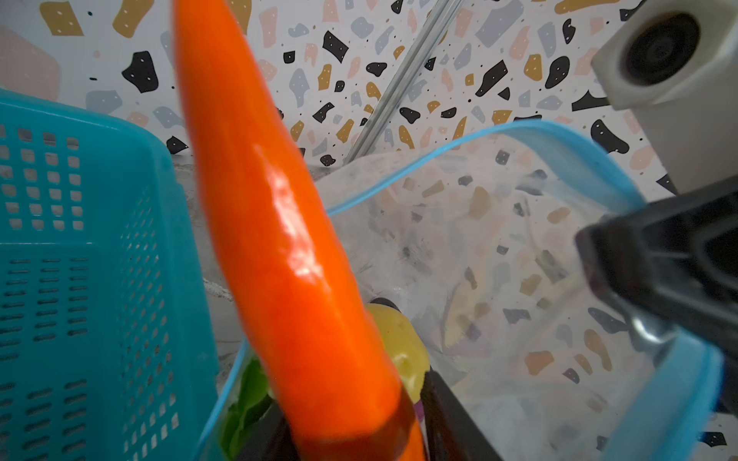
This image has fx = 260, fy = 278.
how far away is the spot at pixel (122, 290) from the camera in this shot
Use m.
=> The spot at pixel (122, 290) sits about 0.20 m away.
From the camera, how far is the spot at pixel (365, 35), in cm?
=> Approximately 43 cm.
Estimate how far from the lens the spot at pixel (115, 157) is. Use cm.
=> It's 20 cm away.
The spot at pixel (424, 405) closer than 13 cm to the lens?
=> Yes.
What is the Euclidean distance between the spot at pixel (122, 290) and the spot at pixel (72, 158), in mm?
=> ~98 mm
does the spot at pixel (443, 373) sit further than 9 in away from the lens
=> Yes.
